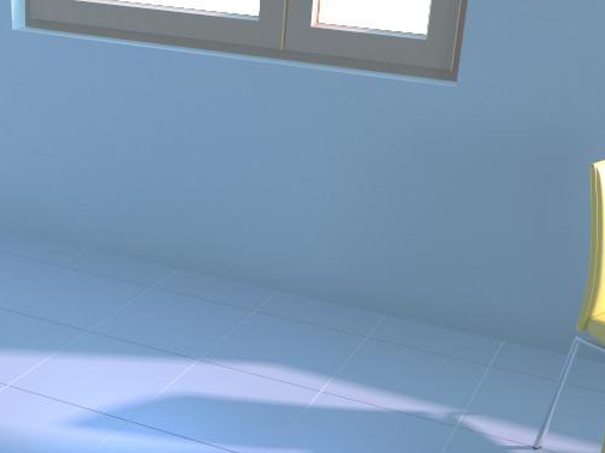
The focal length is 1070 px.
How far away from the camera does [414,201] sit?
3151 mm

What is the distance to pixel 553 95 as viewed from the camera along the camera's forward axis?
293 cm

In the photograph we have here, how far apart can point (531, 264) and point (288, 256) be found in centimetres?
73

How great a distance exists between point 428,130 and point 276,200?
53 centimetres

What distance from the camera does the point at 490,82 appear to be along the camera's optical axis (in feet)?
9.78

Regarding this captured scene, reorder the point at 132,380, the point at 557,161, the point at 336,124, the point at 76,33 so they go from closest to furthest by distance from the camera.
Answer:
1. the point at 132,380
2. the point at 557,161
3. the point at 336,124
4. the point at 76,33

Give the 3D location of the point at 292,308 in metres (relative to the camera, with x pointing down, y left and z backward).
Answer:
(0.25, 0.03, -3.27)

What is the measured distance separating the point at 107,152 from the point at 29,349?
2.83 feet

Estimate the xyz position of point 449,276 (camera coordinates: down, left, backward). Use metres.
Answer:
(0.15, -0.42, -3.18)

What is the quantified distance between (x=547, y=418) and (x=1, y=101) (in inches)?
82.3

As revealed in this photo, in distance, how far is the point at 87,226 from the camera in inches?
141

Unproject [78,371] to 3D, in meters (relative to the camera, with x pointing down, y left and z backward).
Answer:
(0.38, 0.59, -2.75)

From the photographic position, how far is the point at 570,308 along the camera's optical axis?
307 centimetres

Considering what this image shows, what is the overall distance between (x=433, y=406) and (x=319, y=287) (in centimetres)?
71

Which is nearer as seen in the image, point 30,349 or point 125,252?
point 30,349

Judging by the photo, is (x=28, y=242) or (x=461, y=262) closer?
(x=461, y=262)

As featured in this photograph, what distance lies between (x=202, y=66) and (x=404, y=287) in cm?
91

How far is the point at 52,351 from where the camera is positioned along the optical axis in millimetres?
2847

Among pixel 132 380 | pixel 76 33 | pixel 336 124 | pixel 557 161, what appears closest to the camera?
pixel 132 380

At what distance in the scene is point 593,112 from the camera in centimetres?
291

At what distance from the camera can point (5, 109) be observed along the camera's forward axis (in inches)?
141

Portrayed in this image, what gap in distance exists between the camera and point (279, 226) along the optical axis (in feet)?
10.9

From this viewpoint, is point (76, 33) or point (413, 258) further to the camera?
point (76, 33)
